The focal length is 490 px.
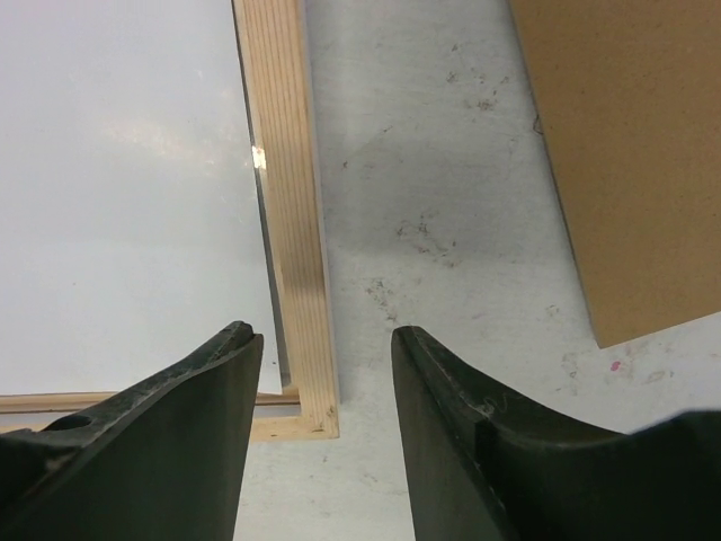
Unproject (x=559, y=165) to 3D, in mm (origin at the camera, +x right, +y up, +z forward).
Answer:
(67, 36, 170)

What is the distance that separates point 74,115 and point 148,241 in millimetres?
50

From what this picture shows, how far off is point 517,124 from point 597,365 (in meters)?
0.118

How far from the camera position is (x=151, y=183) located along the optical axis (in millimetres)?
171

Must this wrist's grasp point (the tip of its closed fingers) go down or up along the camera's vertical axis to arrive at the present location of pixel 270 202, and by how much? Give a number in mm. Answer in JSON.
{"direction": "up", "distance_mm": 41}

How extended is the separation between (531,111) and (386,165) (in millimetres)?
50

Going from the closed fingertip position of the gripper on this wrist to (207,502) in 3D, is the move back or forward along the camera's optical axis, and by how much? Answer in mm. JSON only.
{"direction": "back", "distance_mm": 59}

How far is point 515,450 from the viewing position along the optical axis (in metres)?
0.053

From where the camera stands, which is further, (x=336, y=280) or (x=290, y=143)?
(x=336, y=280)

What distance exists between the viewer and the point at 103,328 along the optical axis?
201mm

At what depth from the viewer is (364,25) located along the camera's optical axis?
14.9 centimetres

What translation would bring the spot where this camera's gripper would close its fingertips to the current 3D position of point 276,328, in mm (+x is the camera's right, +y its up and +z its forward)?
(-24, -6, 55)

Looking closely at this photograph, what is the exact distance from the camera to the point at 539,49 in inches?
5.96

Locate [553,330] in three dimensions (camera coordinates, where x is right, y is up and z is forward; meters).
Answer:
(0.081, -0.025, 0.210)

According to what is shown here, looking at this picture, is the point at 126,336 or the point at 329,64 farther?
the point at 126,336

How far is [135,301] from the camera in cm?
19.6

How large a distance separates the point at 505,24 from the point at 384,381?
14.8 centimetres

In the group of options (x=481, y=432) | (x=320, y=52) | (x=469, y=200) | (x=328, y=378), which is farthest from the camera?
(x=328, y=378)

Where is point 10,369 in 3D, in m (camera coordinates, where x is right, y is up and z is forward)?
(-0.159, -0.045, 0.211)

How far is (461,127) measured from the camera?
0.544ft

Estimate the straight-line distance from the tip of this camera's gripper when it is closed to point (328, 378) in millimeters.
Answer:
60

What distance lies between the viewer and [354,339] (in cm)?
20.9

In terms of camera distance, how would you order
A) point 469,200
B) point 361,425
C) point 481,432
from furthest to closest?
point 361,425 > point 469,200 > point 481,432

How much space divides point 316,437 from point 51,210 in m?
0.142

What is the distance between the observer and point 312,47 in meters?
0.151

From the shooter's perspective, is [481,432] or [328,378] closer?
[481,432]

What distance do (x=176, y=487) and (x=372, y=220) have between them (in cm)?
12.5
